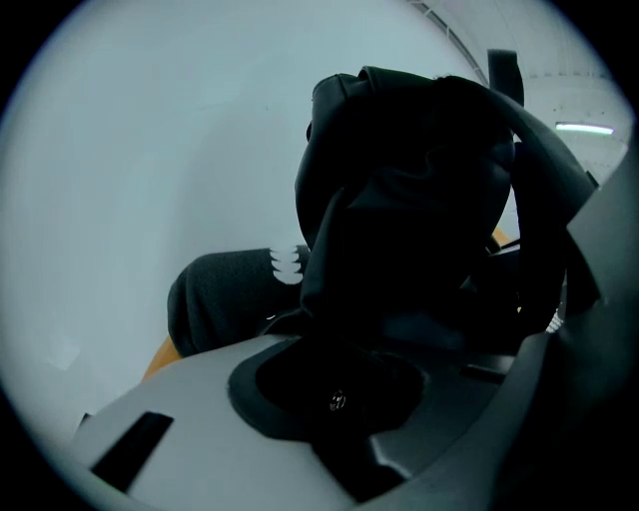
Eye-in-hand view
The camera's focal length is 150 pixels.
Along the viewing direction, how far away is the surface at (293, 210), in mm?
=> ~265 mm.
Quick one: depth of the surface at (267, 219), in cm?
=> ~25.6 cm.
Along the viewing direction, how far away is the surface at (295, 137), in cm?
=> ~24.1 cm.
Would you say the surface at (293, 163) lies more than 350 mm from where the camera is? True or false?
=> False.
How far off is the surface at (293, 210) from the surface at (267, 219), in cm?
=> ~4.9 cm.
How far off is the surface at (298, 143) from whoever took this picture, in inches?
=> ~9.6 in.
